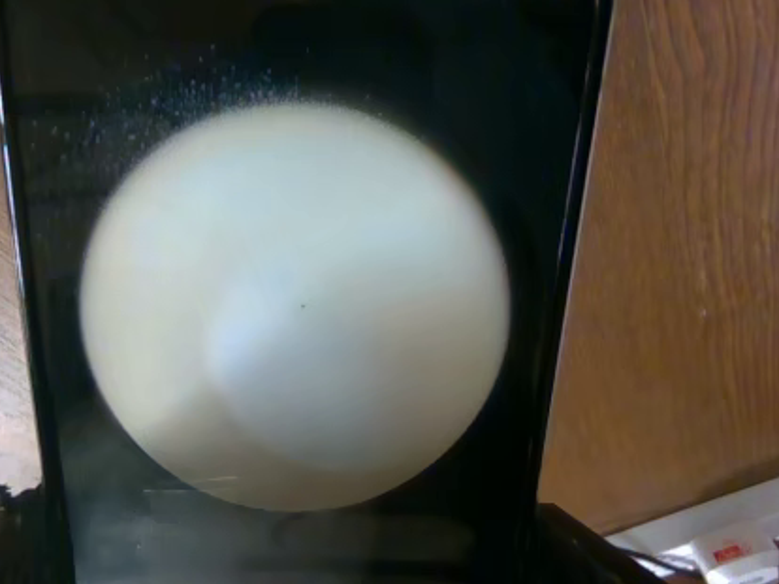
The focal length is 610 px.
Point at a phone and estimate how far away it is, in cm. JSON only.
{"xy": [437, 64], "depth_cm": 7.1}
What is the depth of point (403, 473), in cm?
8.7
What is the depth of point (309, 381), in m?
0.08
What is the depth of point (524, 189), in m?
0.07
